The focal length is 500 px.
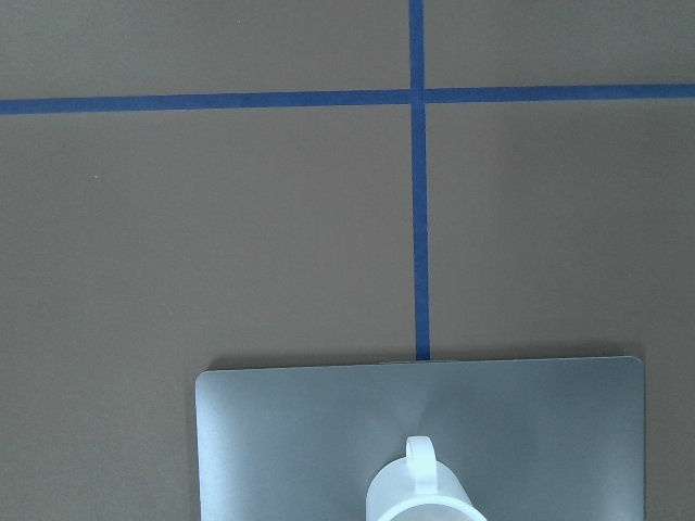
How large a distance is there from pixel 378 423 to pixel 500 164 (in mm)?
197

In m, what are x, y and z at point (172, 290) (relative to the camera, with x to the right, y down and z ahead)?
(-0.122, 0.019, 0.350)

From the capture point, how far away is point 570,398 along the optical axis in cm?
34.4

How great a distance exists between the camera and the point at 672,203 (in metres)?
0.348

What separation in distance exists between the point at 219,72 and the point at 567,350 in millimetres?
307

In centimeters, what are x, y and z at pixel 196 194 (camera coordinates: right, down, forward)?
(-10.4, -4.7, 34.7)

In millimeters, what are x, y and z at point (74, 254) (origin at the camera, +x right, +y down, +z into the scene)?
(-189, -6, 349)

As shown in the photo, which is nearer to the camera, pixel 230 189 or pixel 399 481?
pixel 399 481

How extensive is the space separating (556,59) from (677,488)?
0.315 meters

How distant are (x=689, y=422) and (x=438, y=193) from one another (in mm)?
241

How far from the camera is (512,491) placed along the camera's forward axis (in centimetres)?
34.5

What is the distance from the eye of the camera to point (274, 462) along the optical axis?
1.131 feet

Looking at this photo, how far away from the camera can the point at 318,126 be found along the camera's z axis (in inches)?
13.58

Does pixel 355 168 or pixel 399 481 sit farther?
pixel 355 168

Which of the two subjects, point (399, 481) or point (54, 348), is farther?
point (54, 348)

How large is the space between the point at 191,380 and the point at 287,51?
23.6 cm

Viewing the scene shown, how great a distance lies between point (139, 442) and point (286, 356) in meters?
0.120

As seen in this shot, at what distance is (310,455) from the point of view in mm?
345

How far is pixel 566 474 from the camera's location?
34.5 cm

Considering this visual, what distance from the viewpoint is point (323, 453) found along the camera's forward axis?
34.5 cm

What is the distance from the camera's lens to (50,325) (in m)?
0.351
